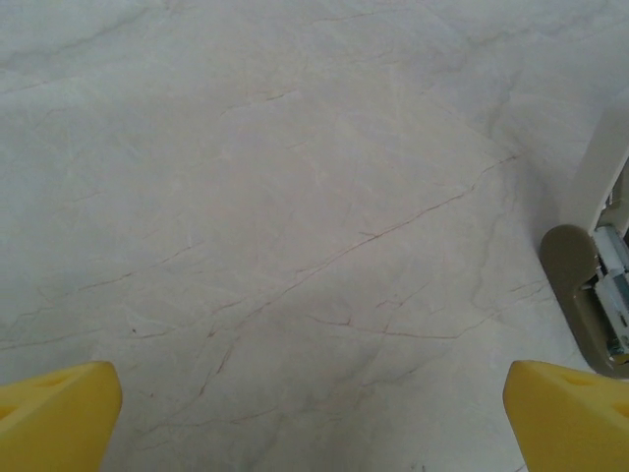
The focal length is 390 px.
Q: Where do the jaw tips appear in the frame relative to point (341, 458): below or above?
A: above
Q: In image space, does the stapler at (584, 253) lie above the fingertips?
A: yes
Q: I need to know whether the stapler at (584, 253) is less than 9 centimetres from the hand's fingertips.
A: no
